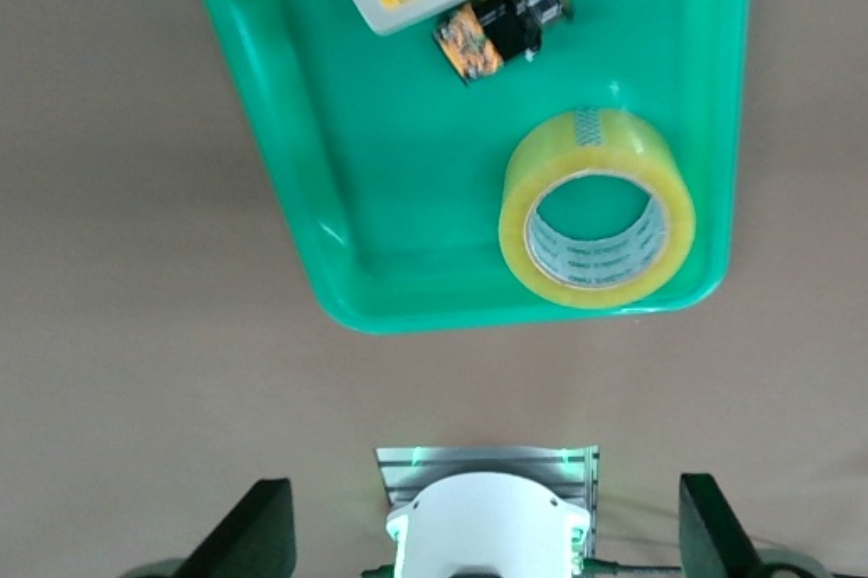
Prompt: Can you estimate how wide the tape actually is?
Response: 105 mm

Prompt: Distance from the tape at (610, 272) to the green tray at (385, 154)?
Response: 155 mm

